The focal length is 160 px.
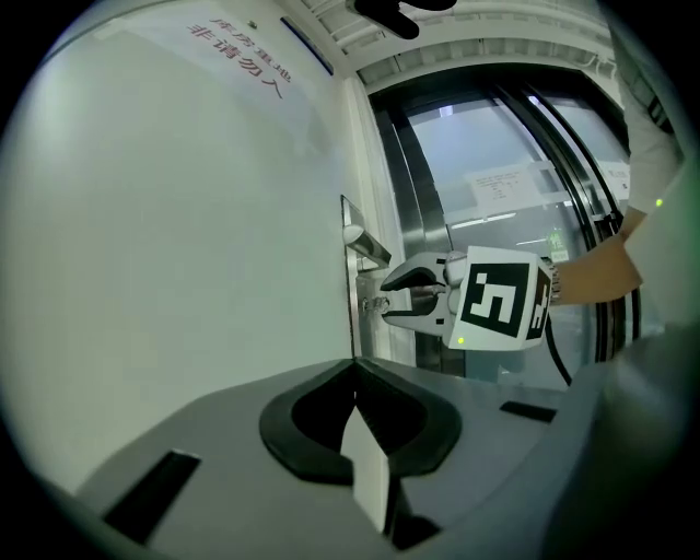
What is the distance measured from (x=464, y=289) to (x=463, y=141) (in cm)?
102.3

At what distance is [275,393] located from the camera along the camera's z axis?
0.202 feet

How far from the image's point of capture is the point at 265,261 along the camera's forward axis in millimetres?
138

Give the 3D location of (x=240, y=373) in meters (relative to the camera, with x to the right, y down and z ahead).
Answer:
(-0.083, 0.071, 0.100)

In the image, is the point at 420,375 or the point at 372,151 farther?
the point at 372,151

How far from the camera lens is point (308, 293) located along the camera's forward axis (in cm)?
18.0

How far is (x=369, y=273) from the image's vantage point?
0.966ft

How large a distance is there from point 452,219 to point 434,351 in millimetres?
559

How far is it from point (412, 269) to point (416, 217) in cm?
58.0

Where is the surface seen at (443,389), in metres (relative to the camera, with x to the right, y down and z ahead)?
(0.042, 0.051, 0.061)

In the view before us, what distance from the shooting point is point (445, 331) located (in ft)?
0.52

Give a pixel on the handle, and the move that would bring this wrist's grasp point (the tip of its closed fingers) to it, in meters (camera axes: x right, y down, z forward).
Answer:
[368, 246], offset (0.010, -0.088, 0.066)

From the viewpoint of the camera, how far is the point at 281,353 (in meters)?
0.14

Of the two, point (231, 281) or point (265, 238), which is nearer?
point (231, 281)

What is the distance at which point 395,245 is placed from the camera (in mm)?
383

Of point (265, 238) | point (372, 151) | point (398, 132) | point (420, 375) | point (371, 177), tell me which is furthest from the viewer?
point (398, 132)

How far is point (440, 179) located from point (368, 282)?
747 millimetres

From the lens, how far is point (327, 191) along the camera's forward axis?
24.1 centimetres
